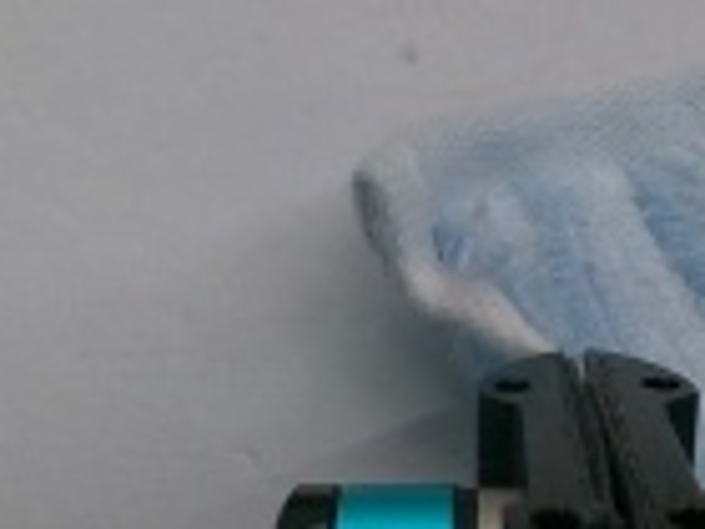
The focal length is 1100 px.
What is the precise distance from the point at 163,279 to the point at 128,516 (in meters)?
0.03

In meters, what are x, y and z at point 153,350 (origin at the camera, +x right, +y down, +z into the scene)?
(-0.021, 0.009, 0.121)

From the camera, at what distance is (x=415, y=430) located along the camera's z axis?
0.386 feet

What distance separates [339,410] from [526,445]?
0.120 feet

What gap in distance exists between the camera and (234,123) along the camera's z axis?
5.59 inches

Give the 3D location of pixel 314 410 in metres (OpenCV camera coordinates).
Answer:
(-0.004, 0.016, 0.118)

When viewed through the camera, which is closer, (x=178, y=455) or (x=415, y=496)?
(x=415, y=496)

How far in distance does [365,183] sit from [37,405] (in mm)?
48

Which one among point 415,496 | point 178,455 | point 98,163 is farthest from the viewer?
point 98,163

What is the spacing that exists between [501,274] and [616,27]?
5.2 cm

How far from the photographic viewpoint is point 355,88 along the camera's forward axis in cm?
14.8

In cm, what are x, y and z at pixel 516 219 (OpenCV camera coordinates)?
(2.1, -0.6, 13.8)

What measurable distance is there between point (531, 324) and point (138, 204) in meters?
0.05

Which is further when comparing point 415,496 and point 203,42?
point 203,42

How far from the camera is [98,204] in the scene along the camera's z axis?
0.13 meters

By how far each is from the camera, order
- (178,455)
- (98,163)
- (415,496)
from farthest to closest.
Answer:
(98,163) > (178,455) > (415,496)

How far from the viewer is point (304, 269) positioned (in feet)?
0.42

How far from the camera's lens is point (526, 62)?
0.510 ft

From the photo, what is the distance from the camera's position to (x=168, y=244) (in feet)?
0.42

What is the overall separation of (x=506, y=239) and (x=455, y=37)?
36 mm

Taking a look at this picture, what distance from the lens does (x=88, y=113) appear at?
14.0 centimetres

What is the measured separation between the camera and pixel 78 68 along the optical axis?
0.474 ft
